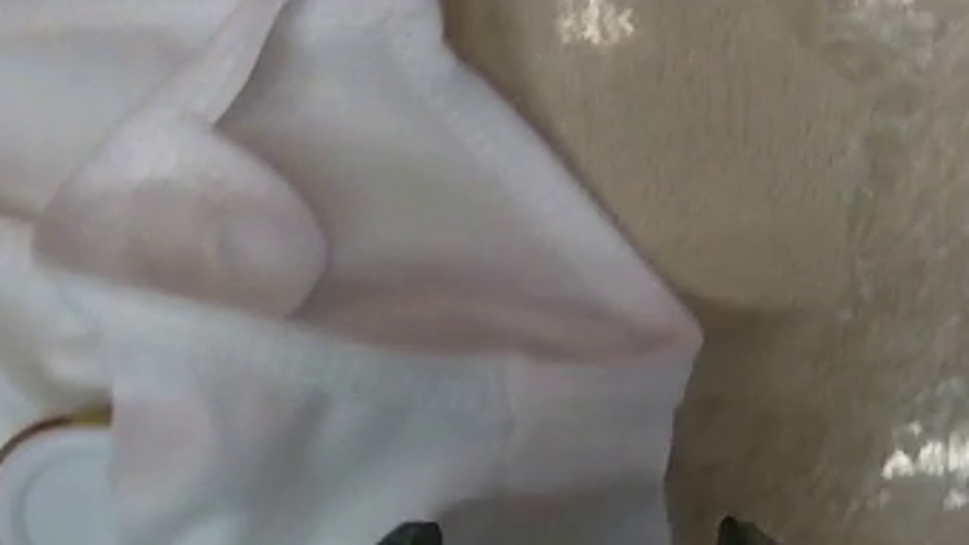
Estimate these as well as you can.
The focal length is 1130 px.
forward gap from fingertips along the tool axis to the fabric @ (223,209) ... 4.0 centimetres
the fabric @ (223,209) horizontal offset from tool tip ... 5.0 centimetres left
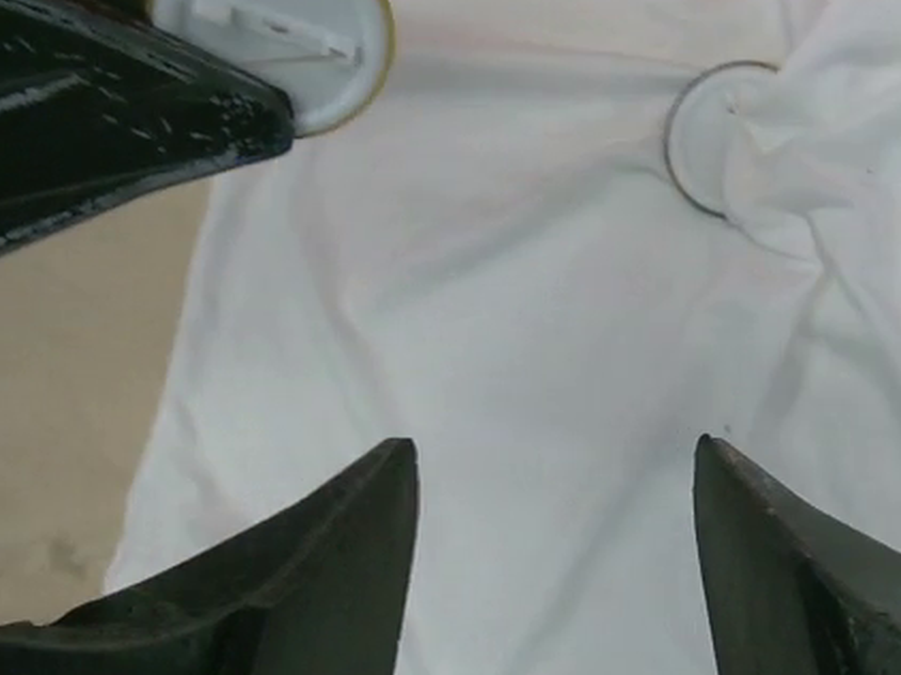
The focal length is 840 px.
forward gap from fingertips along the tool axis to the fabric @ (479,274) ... 11.4 centimetres
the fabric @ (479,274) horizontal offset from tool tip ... 2.5 centimetres left
